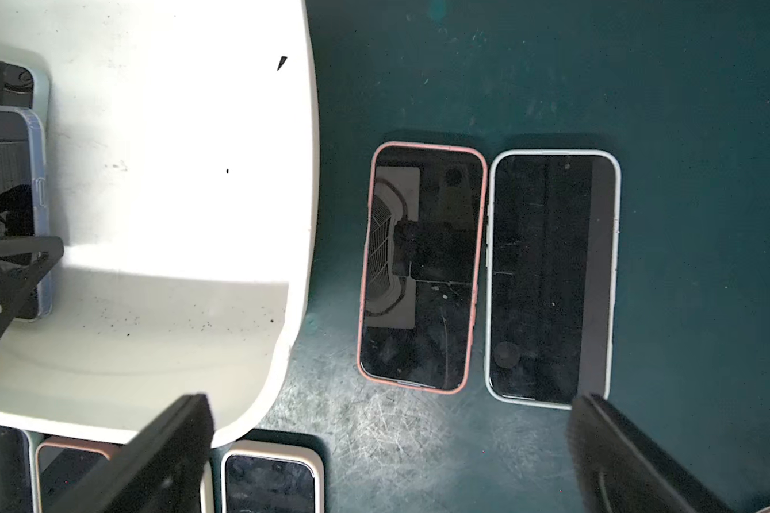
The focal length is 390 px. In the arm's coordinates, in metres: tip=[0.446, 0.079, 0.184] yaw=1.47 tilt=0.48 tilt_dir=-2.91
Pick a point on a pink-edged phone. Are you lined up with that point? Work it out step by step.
Pink-edged phone: pixel (419, 266)
Spot straight below the gripper: (423, 282)
Error right in the image ≈ -0.003 m
Error up in the image ≈ 0.010 m
Image right, in the arm's axes = (cos(yaw), sin(yaw)) = (cos(1.47), sin(1.47)) = (0.101, 0.995)
Image up, in the arm's axes = (-sin(yaw), cos(yaw)) = (-0.995, 0.101)
Move = error right × image right + error up × image up = -0.003 × (0.101, 0.995) + 0.010 × (-0.995, 0.101) = (-0.010, -0.002) m
Target = tip + move = (0.446, 0.079) + (-0.010, -0.002) = (0.436, 0.077) m
Length of the move = √((-0.010)² + (-0.002)²) = 0.010 m
Lined up (within 0.02 m)? 0.010 < 0.02, so yes
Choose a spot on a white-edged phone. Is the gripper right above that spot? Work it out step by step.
White-edged phone: pixel (551, 277)
Spot straight below the gripper: (423, 282)
Error right in the image ≈ 0.081 m
Error up in the image ≈ 0.005 m
Image right, in the arm's axes = (cos(yaw), sin(yaw)) = (cos(1.47), sin(1.47)) = (0.101, 0.995)
Image up, in the arm's axes = (-sin(yaw), cos(yaw)) = (-0.995, 0.101)
Move = error right × image right + error up × image up = 0.081 × (0.101, 0.995) + 0.005 × (-0.995, 0.101) = (0.003, 0.081) m
Target = tip + move = (0.446, 0.079) + (0.003, 0.081) = (0.449, 0.160) m
Length of the move = √(0.003² + 0.081²) = 0.081 m
Lined up (within 0.02 m)? 0.081 ≥ 0.02, so no
